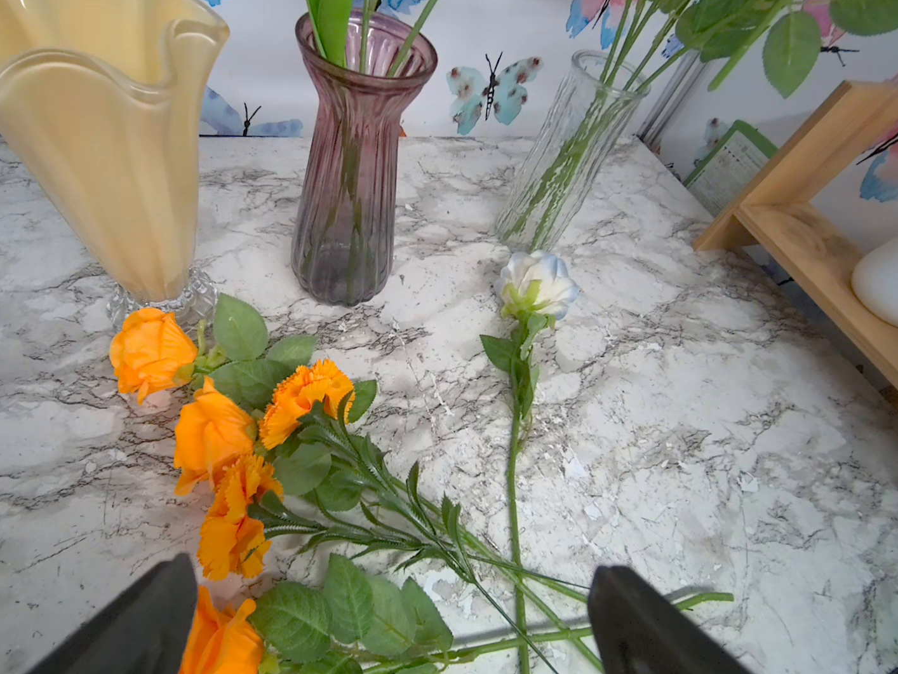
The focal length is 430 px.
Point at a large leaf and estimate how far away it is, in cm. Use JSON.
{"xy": [289, 618], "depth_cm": 26.3}
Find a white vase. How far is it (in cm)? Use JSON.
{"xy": [886, 274], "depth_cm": 46.2}
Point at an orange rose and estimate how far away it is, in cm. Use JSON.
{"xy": [154, 348], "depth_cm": 32.1}
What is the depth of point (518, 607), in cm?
31.4
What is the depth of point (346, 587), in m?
0.287
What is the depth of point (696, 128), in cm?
74.4
